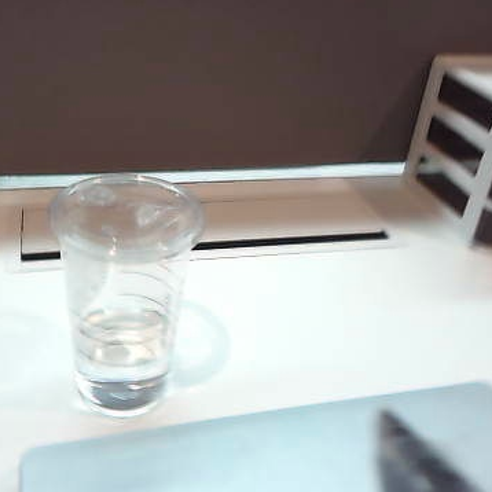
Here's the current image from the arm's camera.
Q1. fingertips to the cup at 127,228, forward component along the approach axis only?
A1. 9.5 in

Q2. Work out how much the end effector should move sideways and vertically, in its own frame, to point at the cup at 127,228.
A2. 0.9 in left, 4.7 in down

